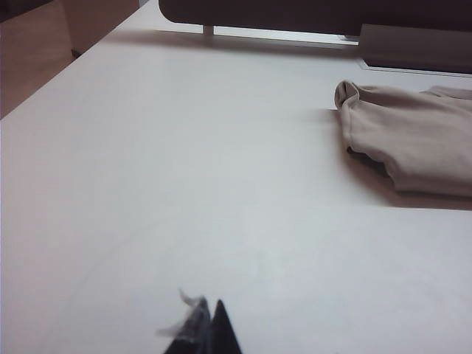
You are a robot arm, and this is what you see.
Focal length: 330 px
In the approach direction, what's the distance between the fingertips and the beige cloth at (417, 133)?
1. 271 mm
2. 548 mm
1

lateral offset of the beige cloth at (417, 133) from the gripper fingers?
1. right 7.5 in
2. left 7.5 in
1

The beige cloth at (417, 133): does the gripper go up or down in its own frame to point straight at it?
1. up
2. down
2

